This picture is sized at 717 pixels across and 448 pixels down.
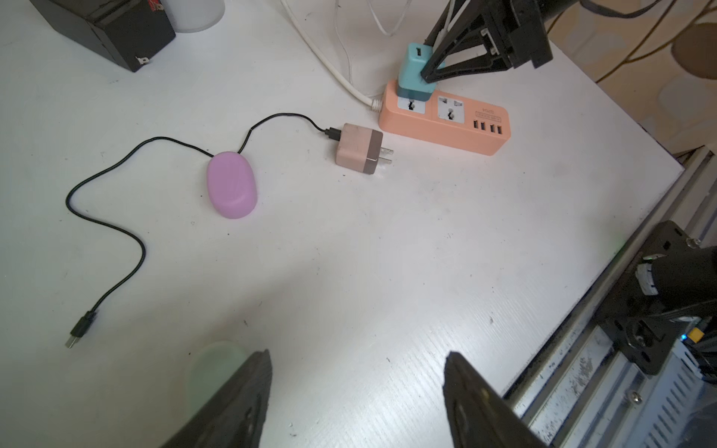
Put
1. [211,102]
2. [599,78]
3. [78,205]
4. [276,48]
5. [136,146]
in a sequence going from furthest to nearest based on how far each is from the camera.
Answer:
[599,78], [276,48], [211,102], [136,146], [78,205]

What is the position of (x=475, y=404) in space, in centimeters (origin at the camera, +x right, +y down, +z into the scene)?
(3.3, 4.8, 7.0)

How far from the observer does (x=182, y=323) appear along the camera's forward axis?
207 mm

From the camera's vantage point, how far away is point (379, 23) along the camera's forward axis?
0.372 meters

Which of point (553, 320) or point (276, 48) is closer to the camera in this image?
point (553, 320)

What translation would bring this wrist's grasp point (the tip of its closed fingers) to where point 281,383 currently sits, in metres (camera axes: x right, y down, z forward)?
(-0.062, 0.072, 0.109)

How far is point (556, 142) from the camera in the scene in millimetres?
355

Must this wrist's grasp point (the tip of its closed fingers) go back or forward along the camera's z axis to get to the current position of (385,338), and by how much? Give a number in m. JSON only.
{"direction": "forward", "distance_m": 0.134}

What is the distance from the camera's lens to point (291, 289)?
0.752ft

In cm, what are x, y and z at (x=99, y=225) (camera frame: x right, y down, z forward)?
(-22.8, 0.2, 22.1)

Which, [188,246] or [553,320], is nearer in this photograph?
[188,246]

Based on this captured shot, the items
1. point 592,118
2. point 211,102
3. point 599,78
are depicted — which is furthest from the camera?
point 599,78

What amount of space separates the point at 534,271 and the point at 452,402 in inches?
9.95

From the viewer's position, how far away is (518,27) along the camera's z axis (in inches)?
8.34

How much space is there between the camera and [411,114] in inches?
11.18

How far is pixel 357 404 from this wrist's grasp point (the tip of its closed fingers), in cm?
14.4

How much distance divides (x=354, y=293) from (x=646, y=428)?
302mm

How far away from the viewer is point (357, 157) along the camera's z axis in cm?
26.4

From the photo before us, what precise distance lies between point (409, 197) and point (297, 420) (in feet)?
0.724

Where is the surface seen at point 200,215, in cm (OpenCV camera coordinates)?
(-15.0, -0.7, 23.9)

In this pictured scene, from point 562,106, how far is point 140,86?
56.6 cm

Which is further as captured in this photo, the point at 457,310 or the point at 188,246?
the point at 457,310

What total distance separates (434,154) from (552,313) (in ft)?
0.682

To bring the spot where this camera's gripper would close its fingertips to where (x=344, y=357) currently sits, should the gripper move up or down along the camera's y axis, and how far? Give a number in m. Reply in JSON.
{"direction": "down", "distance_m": 0.059}

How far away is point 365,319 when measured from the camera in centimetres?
23.1

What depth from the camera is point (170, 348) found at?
20.0 centimetres

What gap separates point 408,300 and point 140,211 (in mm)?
263
